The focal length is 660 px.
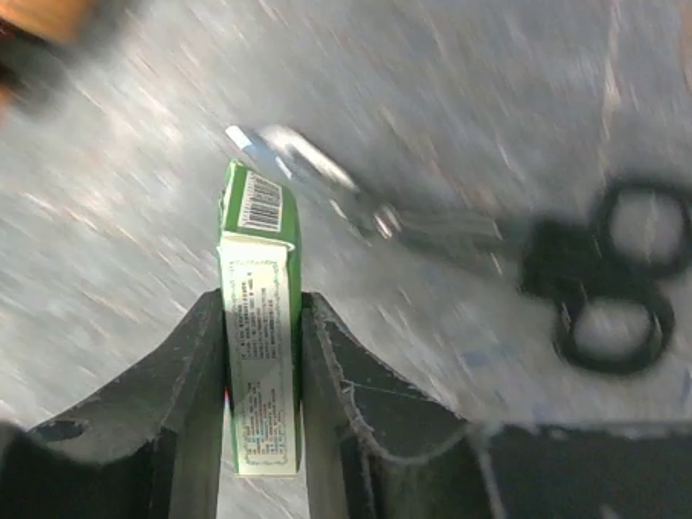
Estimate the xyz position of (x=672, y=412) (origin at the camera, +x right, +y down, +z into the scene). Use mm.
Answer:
(101, 48, 222)

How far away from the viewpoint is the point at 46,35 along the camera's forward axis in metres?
0.181

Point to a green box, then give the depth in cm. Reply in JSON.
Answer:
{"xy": [254, 245], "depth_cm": 12.5}

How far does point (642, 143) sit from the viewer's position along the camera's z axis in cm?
20.3

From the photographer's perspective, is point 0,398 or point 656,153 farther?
point 0,398

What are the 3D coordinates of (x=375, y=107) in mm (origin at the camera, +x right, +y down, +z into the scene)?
(9, -47, 207)

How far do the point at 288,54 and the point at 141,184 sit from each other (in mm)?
66

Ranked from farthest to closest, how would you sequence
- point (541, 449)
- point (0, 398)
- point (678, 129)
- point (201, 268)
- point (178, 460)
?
point (0, 398) → point (201, 268) → point (678, 129) → point (178, 460) → point (541, 449)

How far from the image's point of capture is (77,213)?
224 mm

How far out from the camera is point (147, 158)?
21.7 centimetres

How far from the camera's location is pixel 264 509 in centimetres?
24.5

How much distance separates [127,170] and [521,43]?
0.432 ft

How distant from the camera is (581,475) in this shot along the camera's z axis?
1.36 inches

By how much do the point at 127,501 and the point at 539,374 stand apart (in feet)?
0.634

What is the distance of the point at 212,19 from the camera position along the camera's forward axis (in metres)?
0.204

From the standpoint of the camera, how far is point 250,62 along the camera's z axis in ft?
0.678

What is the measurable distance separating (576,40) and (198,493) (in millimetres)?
170

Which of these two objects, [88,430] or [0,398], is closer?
[88,430]
